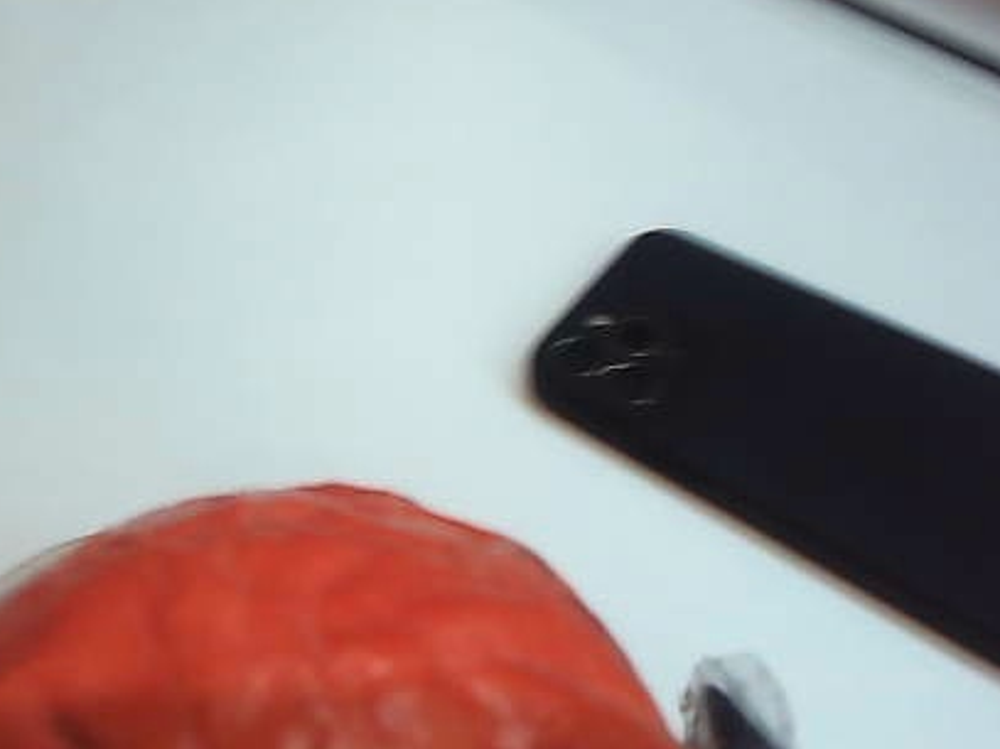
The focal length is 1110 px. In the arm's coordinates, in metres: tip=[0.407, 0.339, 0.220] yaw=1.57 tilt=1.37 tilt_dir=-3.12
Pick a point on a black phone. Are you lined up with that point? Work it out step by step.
Black phone: pixel (991, 507)
Where the gripper would land if lowered vertically: (302, 710)
Error right in the image ≈ 0.144 m
Error up in the image ≈ 0.131 m
Image right, in the arm's axes = (cos(yaw), sin(yaw)) = (cos(1.57), sin(1.57)) = (0.001, 1.000)
Image up, in the arm's axes = (-sin(yaw), cos(yaw)) = (-1.000, 0.001)
Move = error right × image right + error up × image up = 0.144 × (0.001, 1.000) + 0.131 × (-1.000, 0.001) = (-0.131, 0.144) m
Target = tip + move = (0.407, 0.339) + (-0.131, 0.144) = (0.276, 0.483) m
Length of the move = √((-0.131)² + 0.144²) = 0.195 m
Lined up (within 0.02 m)? 0.195 ≥ 0.02, so no
